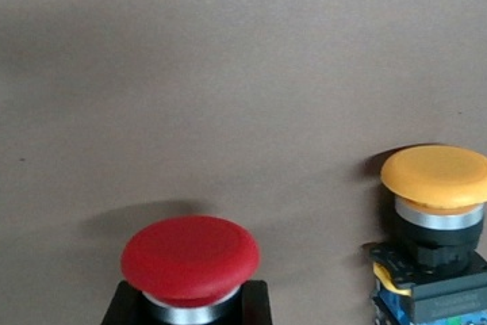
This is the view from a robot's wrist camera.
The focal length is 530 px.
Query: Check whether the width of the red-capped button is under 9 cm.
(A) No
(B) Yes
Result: (B) Yes
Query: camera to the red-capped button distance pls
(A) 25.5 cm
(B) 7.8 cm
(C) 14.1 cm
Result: (C) 14.1 cm
